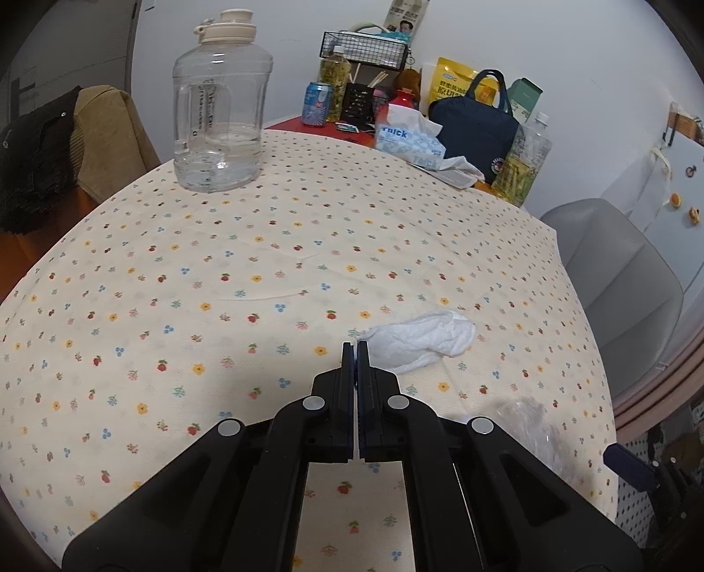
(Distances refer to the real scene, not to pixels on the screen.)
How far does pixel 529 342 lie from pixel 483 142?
20.04 inches

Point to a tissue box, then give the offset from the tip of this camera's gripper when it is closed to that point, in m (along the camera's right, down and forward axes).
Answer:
(407, 143), offset (0.109, -0.305, 0.343)

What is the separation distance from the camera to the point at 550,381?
0.195m

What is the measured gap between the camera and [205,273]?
0.649ft

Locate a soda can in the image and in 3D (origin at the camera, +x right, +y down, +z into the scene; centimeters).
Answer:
(317, 104), at (-8.2, -42.5, 54.5)

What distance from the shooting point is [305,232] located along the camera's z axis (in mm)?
265

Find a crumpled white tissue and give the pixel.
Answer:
(423, 340)

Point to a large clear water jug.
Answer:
[217, 110]

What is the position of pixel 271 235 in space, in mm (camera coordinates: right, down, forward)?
(-77, -44, 250)

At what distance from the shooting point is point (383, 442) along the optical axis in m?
0.067

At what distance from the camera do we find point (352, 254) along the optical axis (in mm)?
256

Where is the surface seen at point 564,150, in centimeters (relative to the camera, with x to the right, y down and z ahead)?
(81.5, -50.3, 70.4)

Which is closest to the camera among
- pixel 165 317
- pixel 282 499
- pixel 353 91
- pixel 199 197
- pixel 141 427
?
pixel 282 499

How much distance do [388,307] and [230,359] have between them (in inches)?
4.99

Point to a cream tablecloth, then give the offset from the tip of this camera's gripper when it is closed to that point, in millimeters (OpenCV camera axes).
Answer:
(220,273), offset (-107, -42, 72)

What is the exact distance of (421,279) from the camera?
25.3cm

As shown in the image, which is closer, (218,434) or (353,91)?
(218,434)

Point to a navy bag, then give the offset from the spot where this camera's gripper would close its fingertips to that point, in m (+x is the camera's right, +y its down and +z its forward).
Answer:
(477, 128), offset (0.293, -0.393, 0.380)

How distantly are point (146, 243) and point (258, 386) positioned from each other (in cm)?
18.1

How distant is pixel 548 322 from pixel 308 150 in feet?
1.494

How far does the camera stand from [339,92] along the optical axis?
617 mm

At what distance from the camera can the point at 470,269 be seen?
28.6 cm

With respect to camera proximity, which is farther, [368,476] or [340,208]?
[340,208]
